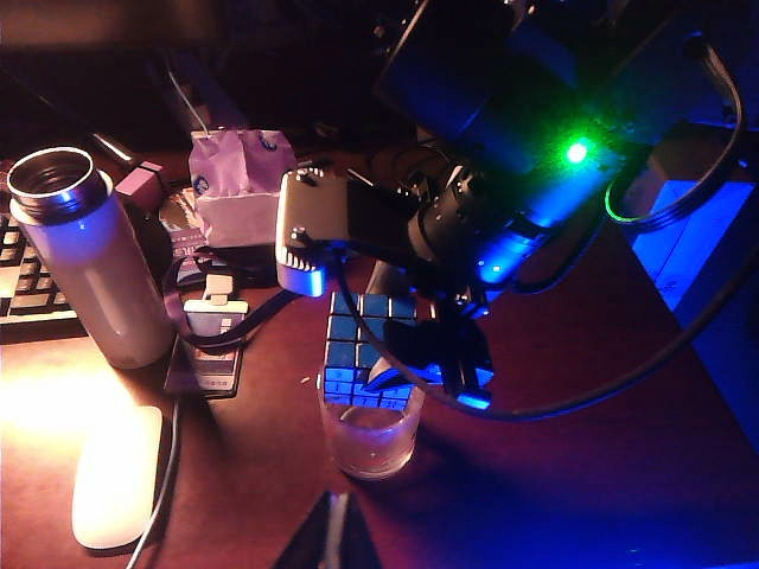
does the gripper need to shift left to line up with the tall bottle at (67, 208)
[1] No
[2] Yes
Answer:
[2] Yes
In this picture, how far from the camera is the tall bottle?
[1] 27.3 inches
[2] 14.2 inches
Answer:
[2] 14.2 inches
How far is the fingertip position from the white mouse?
[1] 4.5 inches
[2] 28.4 inches
[3] 15.4 inches
[4] 8.3 inches
Answer:
[3] 15.4 inches
